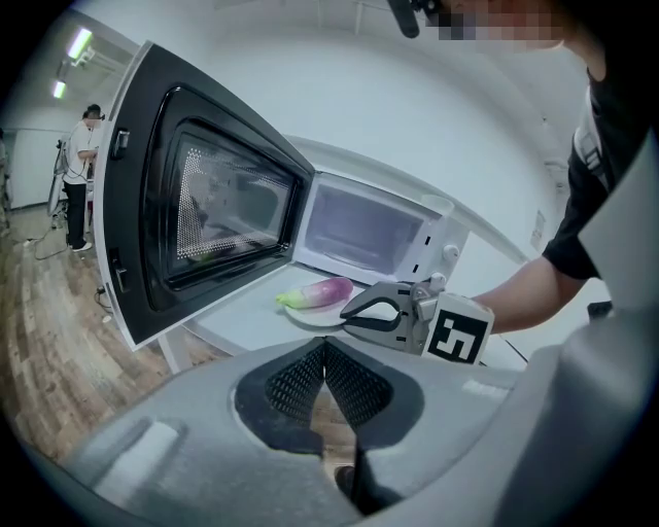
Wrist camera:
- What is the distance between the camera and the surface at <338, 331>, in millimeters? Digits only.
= 230
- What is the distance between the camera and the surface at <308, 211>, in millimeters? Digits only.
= 385
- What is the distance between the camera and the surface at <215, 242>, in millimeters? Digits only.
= 174
